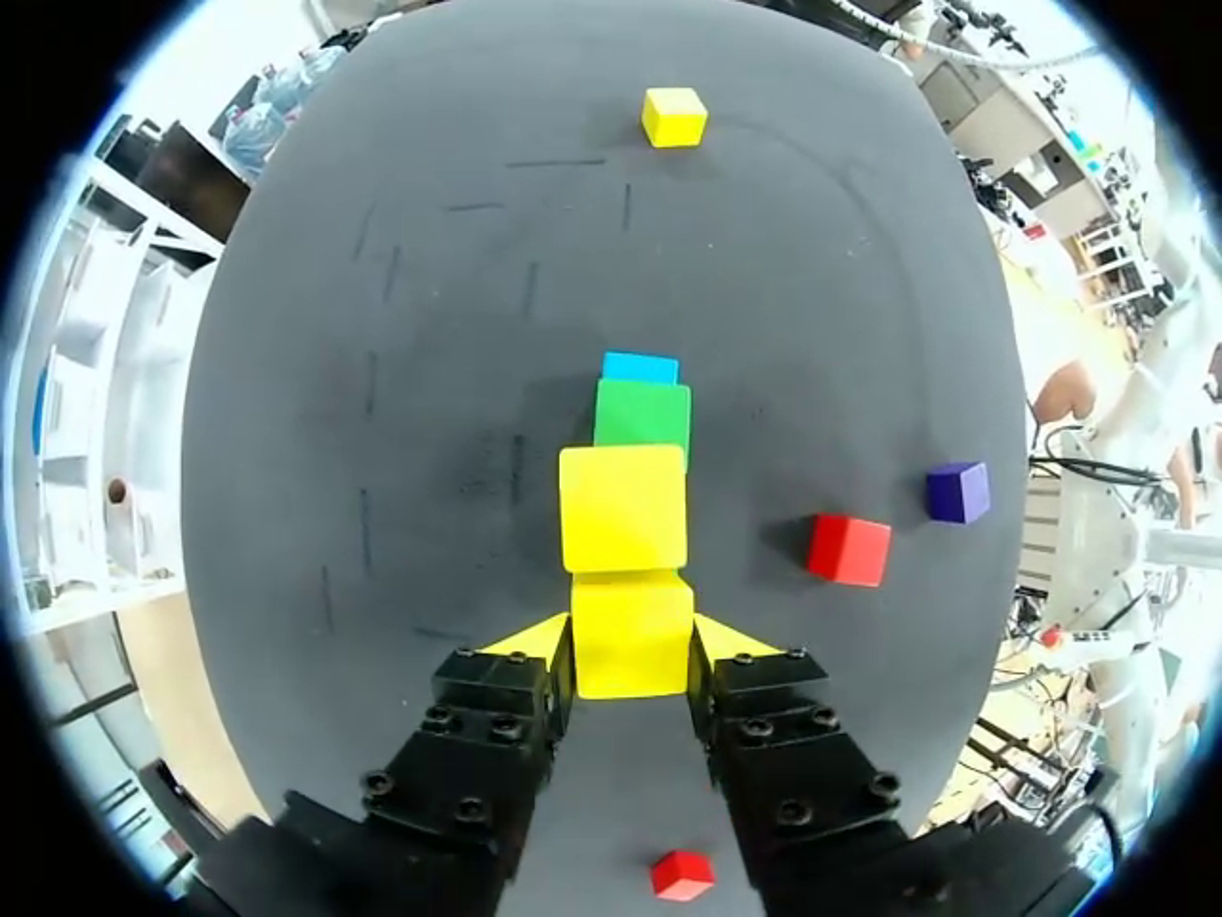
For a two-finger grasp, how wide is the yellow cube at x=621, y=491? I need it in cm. approx. 3.0 cm
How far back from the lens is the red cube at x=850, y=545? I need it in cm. approx. 16.1 cm
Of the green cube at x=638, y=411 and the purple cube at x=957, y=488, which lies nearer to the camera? the green cube
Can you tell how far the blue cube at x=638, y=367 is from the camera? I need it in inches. approx. 6.2 in
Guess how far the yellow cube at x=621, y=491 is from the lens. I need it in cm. approx. 9.7 cm
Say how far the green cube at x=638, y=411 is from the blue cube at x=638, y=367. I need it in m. approx. 0.038 m
